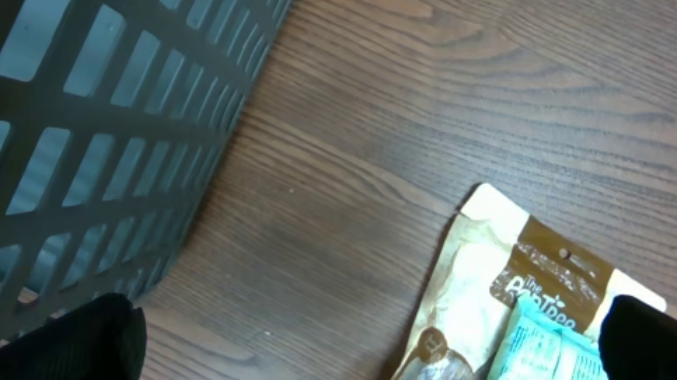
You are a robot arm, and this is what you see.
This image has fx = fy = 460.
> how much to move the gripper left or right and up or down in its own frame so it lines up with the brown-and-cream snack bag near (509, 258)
Move the gripper 10.4 centimetres to the right and 12.3 centimetres down.
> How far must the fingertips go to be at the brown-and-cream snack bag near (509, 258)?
About 24.0 centimetres straight-line.
